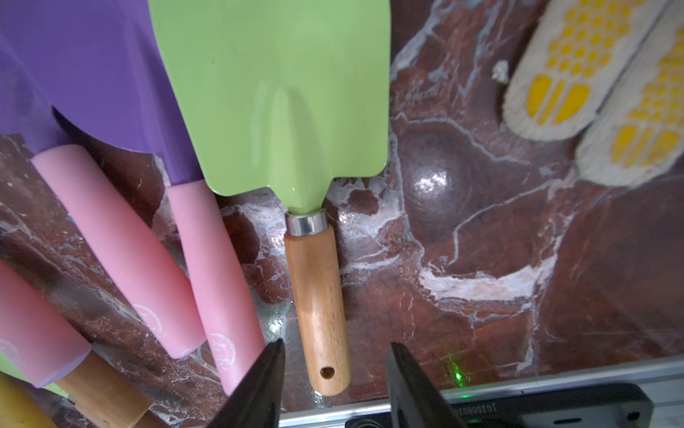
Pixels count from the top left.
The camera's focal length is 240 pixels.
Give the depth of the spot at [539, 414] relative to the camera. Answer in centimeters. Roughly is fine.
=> 16 cm.
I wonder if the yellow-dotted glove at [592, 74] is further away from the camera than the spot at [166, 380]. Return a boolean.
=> False
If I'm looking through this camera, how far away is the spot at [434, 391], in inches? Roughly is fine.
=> 3 in.
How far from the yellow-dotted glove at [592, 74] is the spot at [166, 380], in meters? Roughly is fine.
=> 0.31 m.
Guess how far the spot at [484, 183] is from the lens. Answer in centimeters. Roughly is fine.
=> 10 cm.
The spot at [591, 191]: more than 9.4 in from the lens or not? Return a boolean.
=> False
